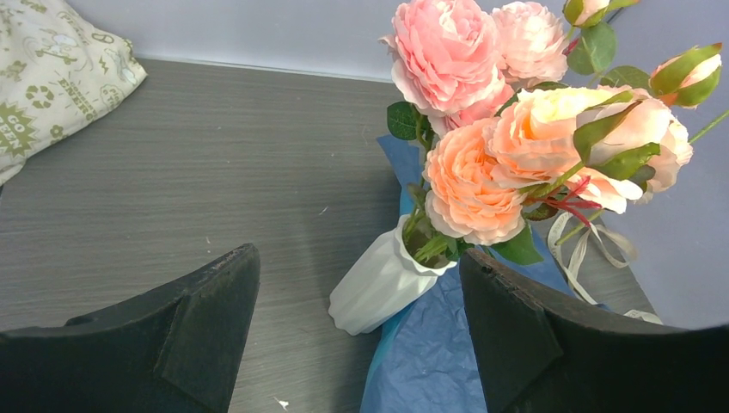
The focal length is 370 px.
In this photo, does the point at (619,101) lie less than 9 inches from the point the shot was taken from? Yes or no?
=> Yes.
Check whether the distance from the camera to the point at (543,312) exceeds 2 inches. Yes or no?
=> Yes.
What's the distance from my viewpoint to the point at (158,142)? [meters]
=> It's roughly 0.585 meters from the lens.
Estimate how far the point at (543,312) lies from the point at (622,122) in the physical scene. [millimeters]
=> Somewhere around 91 millimeters.
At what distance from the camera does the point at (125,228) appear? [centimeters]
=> Somewhere near 50.4 centimeters.
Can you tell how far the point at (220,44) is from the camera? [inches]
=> Close to 27.4 inches.
